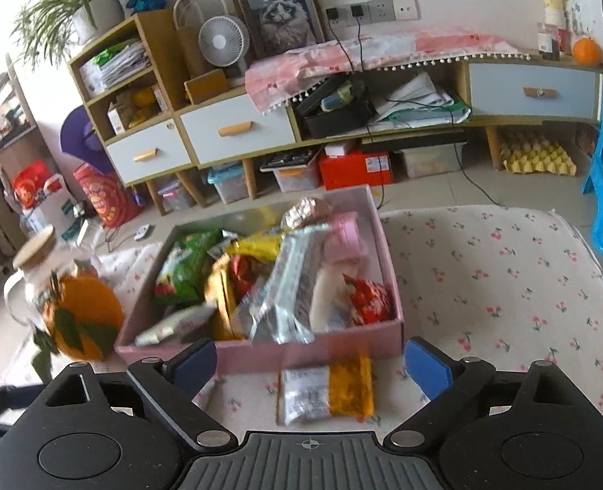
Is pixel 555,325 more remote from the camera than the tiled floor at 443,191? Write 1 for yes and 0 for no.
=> 0
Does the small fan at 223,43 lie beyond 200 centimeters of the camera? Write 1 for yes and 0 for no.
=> 0
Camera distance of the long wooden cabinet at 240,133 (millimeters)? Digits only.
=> 1023
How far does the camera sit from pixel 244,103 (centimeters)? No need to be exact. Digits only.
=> 95
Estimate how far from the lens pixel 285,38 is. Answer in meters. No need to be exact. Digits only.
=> 1.02
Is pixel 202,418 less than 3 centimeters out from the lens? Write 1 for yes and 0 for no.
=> 0
